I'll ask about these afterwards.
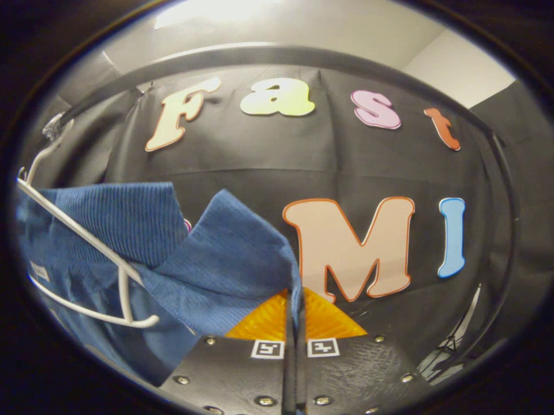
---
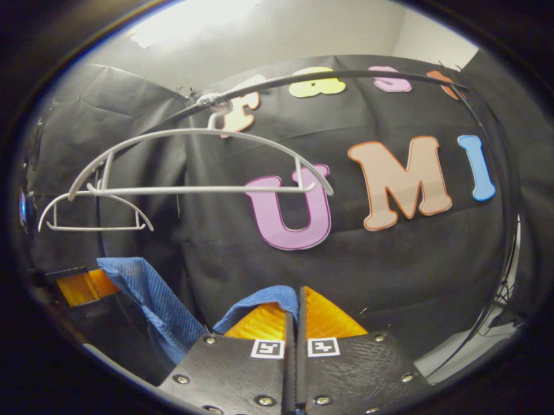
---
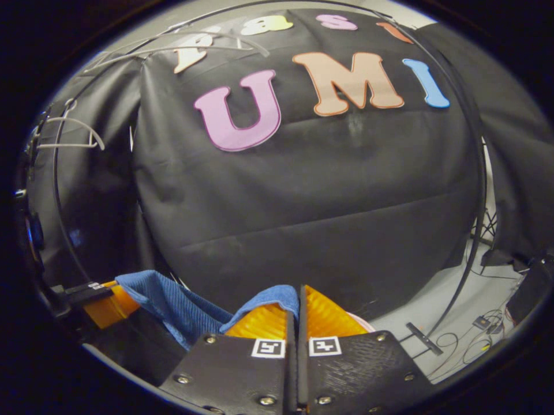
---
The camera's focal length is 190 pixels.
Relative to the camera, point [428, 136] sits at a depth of forty-three centimetres.
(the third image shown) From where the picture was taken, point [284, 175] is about fifty-two centimetres away.
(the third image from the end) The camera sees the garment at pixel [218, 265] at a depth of sixteen centimetres.
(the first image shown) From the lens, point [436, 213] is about forty centimetres away.
